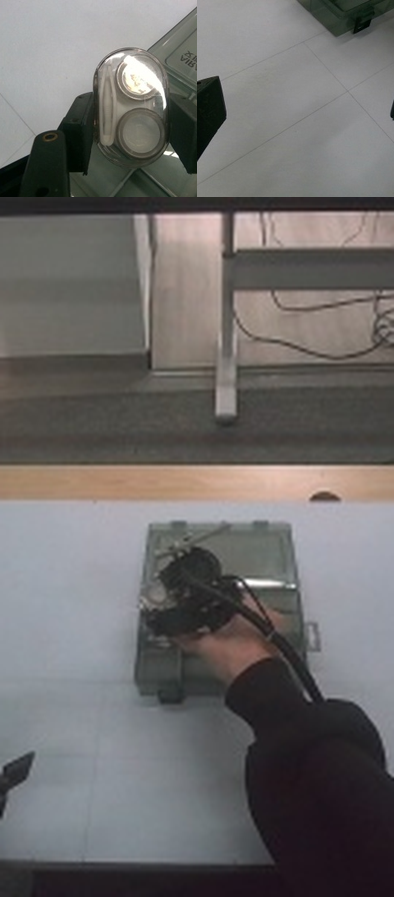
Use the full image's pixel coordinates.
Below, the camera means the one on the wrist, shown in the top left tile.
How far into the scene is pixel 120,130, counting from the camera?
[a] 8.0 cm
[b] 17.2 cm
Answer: [a] 8.0 cm
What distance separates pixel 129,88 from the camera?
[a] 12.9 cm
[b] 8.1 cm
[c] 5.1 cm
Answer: [b] 8.1 cm
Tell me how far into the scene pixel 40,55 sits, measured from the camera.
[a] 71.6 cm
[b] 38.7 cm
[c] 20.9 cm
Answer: [c] 20.9 cm
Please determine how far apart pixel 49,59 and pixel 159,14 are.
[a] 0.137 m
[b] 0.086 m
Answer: [a] 0.137 m
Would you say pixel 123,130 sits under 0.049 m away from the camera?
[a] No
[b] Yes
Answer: [a] No
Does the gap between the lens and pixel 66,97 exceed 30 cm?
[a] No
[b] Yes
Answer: [a] No
